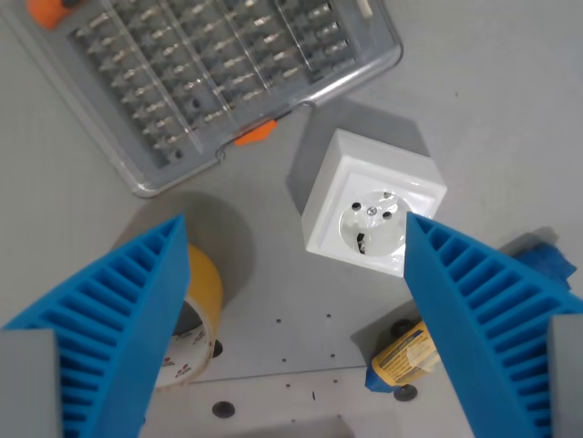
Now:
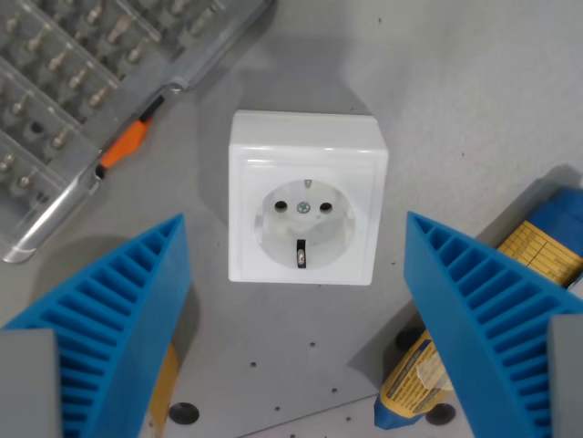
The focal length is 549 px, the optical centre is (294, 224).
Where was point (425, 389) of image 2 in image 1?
[410, 366]
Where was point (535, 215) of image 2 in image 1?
[520, 257]
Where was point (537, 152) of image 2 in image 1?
[533, 214]
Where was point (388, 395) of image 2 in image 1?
[380, 365]
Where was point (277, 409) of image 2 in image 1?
[283, 360]
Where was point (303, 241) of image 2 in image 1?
[363, 235]
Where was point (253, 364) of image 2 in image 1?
[278, 321]
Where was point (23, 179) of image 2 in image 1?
[172, 137]
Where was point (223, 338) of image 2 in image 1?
[264, 294]
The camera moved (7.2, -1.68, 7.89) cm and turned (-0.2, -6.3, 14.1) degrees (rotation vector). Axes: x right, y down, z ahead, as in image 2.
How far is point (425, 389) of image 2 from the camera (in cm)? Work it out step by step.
In image 1: (410, 366)
Lens distortion: small
Corrected for the turn = (410, 366) rotated by (0.2, 6.3, -14.1) degrees = (506, 328)
Shift in x = 506 − 425 = 81 px
Pixels from centre = 506 − 294 = 212 px
Depth = (focal length × move right − pixels from centre × move ahead) ÷ shift = (549 × 7.2 − 212 × 7.89) ÷ 81 = (3952.8 − 1672.68) ÷ 81 = 2280.12 ÷ 81 = 28.1 cm
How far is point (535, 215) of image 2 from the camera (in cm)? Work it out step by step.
In image 1: (520, 257)
Lens distortion: small
Corrected for the turn = (520, 257) rotated by (0.2, 6.3, -14.1) degrees = (595, 190)
Shift in x = 595 − 535 = 60 px
Pixels from centre = 595 − 294 = 301 px
Depth = (focal length × move right − pixels from centre × move ahead) ÷ shift = (549 × 7.2 − 301 × 7.89) ÷ 60 = (3952.8 − 2374.89) ÷ 60 = 1577.91 ÷ 60 = 26.3 cm
